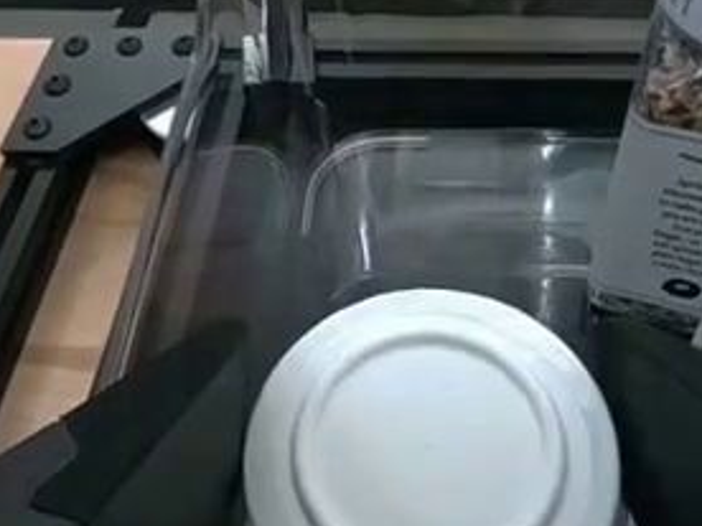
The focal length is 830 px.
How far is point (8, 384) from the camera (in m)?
0.236
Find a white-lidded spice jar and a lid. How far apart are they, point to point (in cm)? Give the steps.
White-lidded spice jar: pixel (436, 466), depth ≈ 8.4 cm
Lid: pixel (291, 501), depth ≈ 8.4 cm
Difference across the image ≈ 1.5 cm
Depth difference = 8.4 − 8.4 = 0.0 cm
Distance = √(difference across the image² + depth difference²) = √(1.5² + 0.0²) = 1.5 cm
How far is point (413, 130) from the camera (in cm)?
27.6
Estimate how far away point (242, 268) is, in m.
0.246
